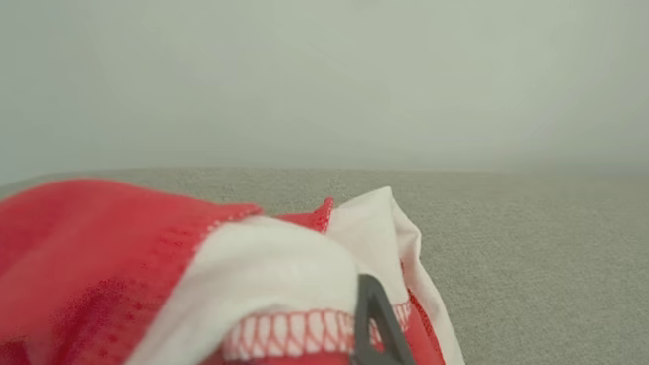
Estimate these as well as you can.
- the spot at pixel (557, 93) camera distance (cm): 49.4
- further back: the spot at pixel (105, 6) or the spot at pixel (236, 96): spot at pixel (236, 96)
- farther item, the spot at pixel (403, 54) vs the spot at pixel (539, 307): spot at pixel (403, 54)
